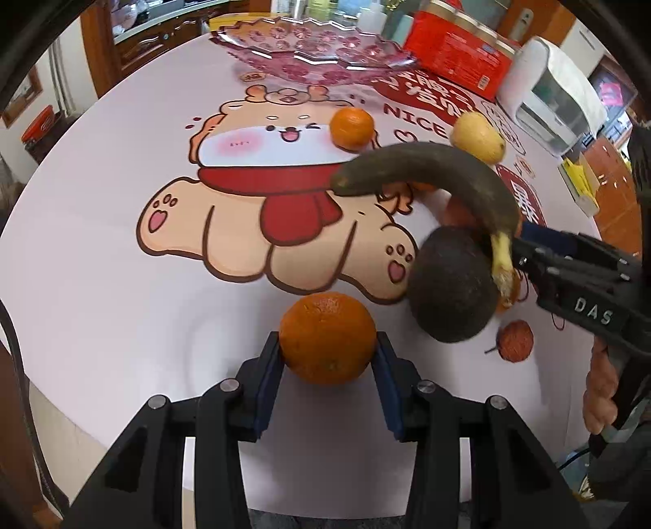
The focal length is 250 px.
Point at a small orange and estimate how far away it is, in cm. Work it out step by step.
Pixel: (326, 333)
Opposite edges: (280, 345), (376, 331)
Apparent span = √((376 - 280)² + (345 - 331)²) = 97 px
True span ≈ 4.1 cm
Distance from the camera = focal length × true span / apparent span = 250 × 4.1 / 97 = 10.6 cm
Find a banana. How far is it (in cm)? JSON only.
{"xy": [451, 169], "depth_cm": 13.2}
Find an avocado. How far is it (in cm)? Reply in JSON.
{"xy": [453, 294], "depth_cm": 11.1}
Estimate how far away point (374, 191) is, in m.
0.192
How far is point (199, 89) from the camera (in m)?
0.220
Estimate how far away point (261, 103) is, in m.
0.219
